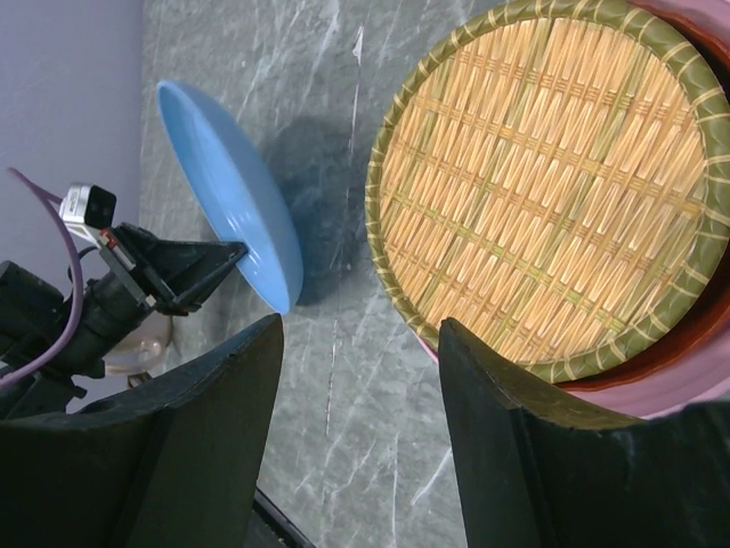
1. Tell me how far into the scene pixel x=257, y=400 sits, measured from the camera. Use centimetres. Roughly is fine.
Somewhere near 12 centimetres.
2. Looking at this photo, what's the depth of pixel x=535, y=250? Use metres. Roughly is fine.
Maybe 0.22 metres.
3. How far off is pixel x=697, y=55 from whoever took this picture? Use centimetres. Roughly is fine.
The camera is 16 centimetres from pixel x=697, y=55.
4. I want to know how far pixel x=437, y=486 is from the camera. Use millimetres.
About 291 millimetres from the camera.
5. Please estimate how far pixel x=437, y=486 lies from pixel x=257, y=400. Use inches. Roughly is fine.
8 inches or so.
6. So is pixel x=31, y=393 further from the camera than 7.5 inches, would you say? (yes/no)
Yes.
